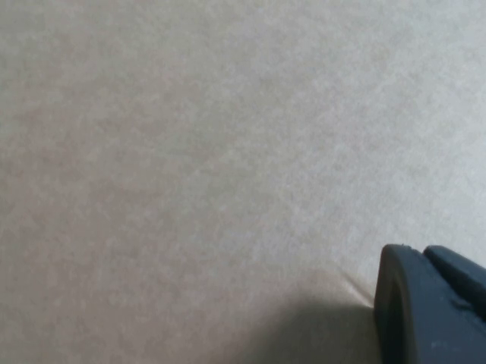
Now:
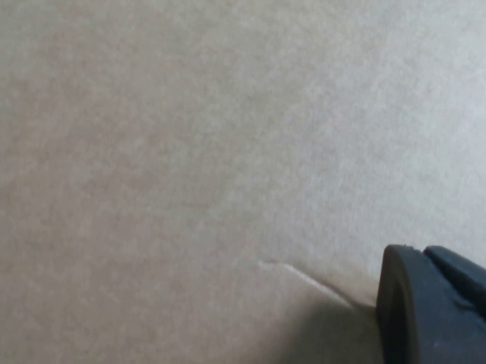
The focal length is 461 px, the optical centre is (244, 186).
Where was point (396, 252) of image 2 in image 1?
on the gripper
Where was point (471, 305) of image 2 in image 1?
on the gripper
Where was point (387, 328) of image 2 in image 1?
on the gripper
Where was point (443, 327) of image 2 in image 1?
on the gripper
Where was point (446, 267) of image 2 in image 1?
on the gripper
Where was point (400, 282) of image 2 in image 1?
on the gripper
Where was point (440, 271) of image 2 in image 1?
on the gripper
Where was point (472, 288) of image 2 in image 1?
on the gripper
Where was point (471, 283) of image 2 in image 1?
on the gripper
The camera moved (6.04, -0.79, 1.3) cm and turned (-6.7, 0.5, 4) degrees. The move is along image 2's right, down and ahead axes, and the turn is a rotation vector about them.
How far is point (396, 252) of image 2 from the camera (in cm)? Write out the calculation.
Match in image 1: it moves with the camera, so can't triangulate
Estimated depth ≈ 11.5 cm
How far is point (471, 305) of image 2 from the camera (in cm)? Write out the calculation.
Match in image 1: it moves with the camera, so can't triangulate
Estimated depth ≈ 8.9 cm
